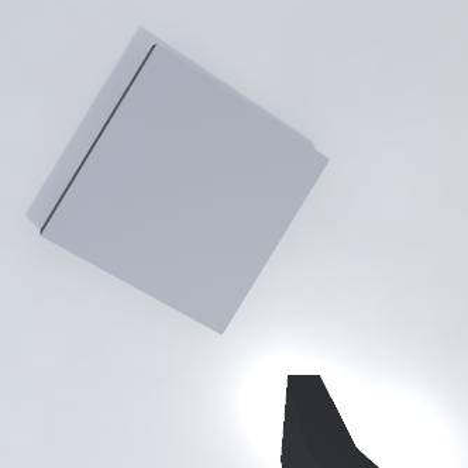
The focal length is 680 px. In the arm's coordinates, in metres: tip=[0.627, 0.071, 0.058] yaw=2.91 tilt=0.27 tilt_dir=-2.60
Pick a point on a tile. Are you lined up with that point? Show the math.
Tile: pixel (185, 192)
Where the gripper would land: (80, 275)
Gap right in the picture ≈ 0.038 m
Gap up in the picture ≈ 0.034 m
Picture right, in the arm's axes = (cos(yaw), sin(yaw)) = (cos(2.91), sin(2.91)) = (-0.973, 0.230)
Picture up, in the arm's axes = (-sin(yaw), cos(yaw)) = (-0.230, -0.973)
Move = gap right × picture right + gap up × picture up = 0.038 × (-0.973, 0.230) + 0.034 × (-0.230, -0.973) = (-0.045, -0.024) m
New position = tip + move = (0.627, 0.071) + (-0.045, -0.024) = (0.582, 0.047) m
Distance to move = √((-0.045)² + (-0.024)²) = 0.051 m
Lined up (within 0.02 m)? 0.051 ≥ 0.02, so no
